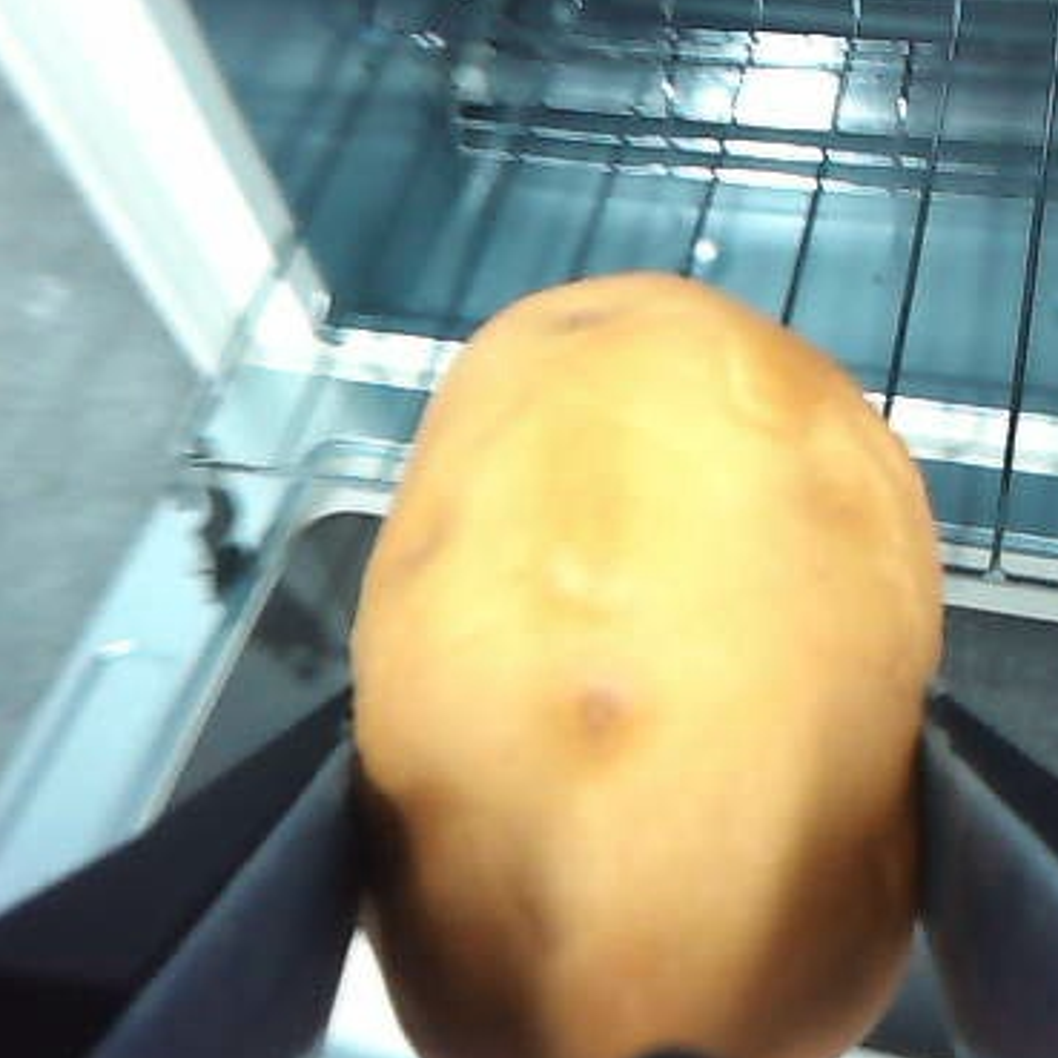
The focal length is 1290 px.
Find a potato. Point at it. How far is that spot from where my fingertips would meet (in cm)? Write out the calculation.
Where the fingertips would meet: pixel (655, 718), depth ≈ 13.4 cm
Potato: pixel (649, 629), depth ≈ 9.9 cm
Ahead = object depth - fingertip depth = 9.9 - 13.4 = -3.5 cm
Right of the fingertips ≈ 0.0 cm
Down from the fingertips ≈ -1.4 cm
Total distance = √(ahead² + right² + down²) = √((-3.5)² + 0.0² + (-1.4)²) = 3.8 cm
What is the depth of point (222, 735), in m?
0.310
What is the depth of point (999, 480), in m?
0.289
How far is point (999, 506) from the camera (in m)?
0.291
